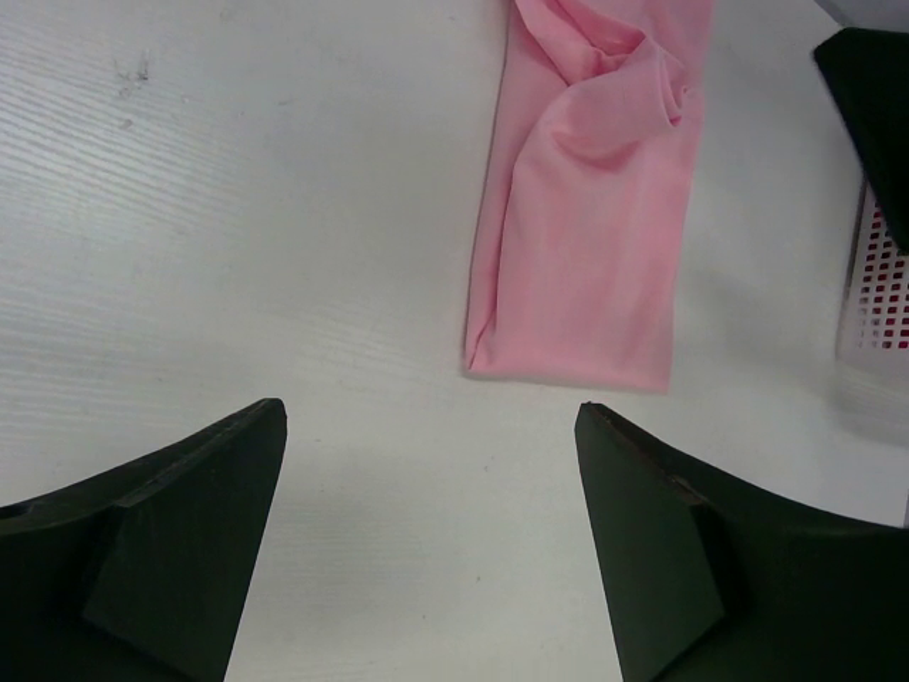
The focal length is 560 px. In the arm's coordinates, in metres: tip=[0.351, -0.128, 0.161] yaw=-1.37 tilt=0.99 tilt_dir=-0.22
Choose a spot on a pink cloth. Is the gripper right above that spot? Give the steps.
Pink cloth: at (601, 103)
Spot straight below the gripper: (282, 380)
Offset right in the picture: about 0.163 m
Offset up in the picture: about 0.153 m
Picture right, in the arm's axes = (cos(yaw), sin(yaw)) = (cos(-1.37), sin(-1.37)) = (0.199, -0.980)
Picture up, in the arm's axes = (-sin(yaw), cos(yaw)) = (0.980, 0.199)
Move = offset right * picture right + offset up * picture up = 0.163 * (0.199, -0.980) + 0.153 * (0.980, 0.199) = (0.182, -0.129) m
New position = tip + move = (0.351, -0.128) + (0.182, -0.129) = (0.533, -0.257) m
Distance to move = sqrt(0.182^2 + (-0.129)^2) = 0.223 m
Lined up (within 0.02 m)? 0.223 >= 0.02, so no
